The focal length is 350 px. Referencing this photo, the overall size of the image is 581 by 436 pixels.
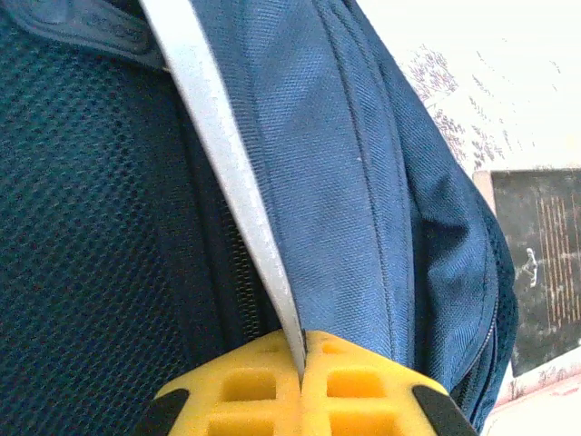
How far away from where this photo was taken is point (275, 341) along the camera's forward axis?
0.082m

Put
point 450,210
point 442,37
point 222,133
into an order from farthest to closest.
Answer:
point 442,37, point 450,210, point 222,133

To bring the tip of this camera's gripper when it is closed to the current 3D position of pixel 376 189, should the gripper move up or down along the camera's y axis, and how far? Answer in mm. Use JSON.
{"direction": "up", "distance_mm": 44}

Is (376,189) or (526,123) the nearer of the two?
(376,189)

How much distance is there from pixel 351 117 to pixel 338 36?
2.6 cm

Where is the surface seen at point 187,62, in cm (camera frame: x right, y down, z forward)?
(-1.8, -2.7, 6.0)

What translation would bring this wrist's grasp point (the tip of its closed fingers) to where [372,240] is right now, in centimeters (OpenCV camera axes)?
(2.3, -2.8, 1.8)

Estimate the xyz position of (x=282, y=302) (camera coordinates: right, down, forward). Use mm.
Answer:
(-2, 16, 70)

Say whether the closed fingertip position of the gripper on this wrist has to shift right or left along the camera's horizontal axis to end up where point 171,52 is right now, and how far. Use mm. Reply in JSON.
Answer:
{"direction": "left", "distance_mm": 22}

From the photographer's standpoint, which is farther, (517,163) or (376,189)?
(517,163)

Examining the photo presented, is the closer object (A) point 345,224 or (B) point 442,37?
(A) point 345,224

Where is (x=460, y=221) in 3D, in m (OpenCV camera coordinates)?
(0.064, 0.001, 0.135)

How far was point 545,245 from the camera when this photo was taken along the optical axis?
26.9cm

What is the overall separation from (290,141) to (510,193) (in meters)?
0.223

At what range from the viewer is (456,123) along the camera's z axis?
0.252 metres

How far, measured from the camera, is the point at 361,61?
4.52 inches

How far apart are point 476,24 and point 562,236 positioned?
7.07 inches

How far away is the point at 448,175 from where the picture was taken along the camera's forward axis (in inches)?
5.28

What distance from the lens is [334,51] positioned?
0.351 ft

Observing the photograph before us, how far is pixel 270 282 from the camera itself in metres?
0.068

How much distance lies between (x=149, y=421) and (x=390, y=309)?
0.270 ft

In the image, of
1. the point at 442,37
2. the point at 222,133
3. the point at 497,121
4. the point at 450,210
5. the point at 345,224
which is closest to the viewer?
the point at 222,133

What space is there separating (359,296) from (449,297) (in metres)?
0.049

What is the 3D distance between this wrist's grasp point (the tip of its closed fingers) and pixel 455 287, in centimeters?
7.4

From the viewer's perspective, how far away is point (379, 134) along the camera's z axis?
0.116 m

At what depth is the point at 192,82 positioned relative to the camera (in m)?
0.060

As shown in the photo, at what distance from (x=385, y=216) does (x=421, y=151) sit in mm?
35
